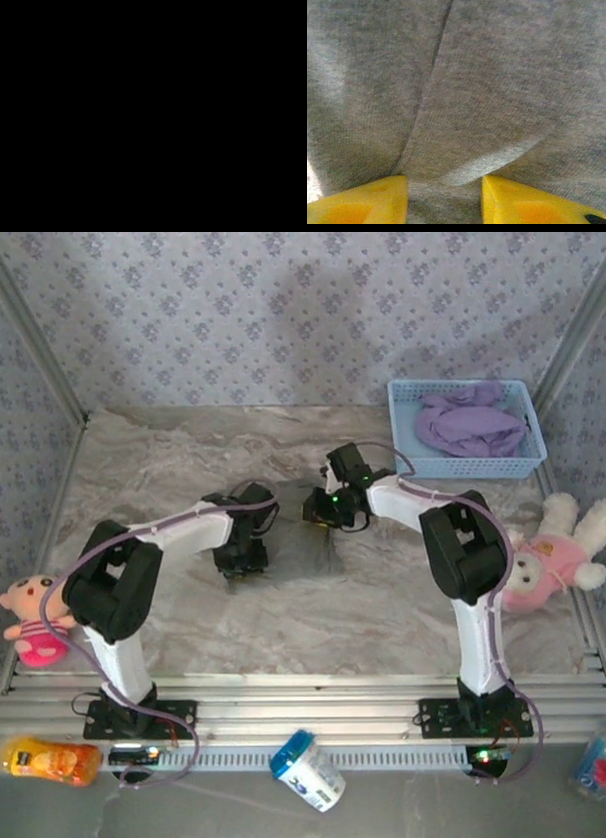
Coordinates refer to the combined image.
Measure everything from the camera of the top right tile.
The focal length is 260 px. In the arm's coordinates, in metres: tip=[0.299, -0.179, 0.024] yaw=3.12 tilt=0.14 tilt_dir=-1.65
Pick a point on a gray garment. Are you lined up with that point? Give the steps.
Gray garment: pixel (488, 34)
Spot straight below the gripper: (442, 179)
Offset right in the picture ≈ 0.015 m
Offset up in the picture ≈ 0.054 m
Picture right, in the arm's axes = (cos(yaw), sin(yaw)) = (cos(3.12), sin(3.12)) = (-1.000, 0.022)
Picture up, in the arm's axes = (-sin(yaw), cos(yaw)) = (-0.022, -1.000)
Move = offset right · picture right + offset up · picture up = 0.015 · (-1.000, 0.022) + 0.054 · (-0.022, -1.000) = (-0.016, -0.054) m
Target = tip + move = (0.299, -0.179) + (-0.016, -0.054) = (0.283, -0.233) m
Length of the move = √((-0.016)² + (-0.054)²) = 0.056 m
Lined up (within 0.02 m)? 0.056 ≥ 0.02, so no
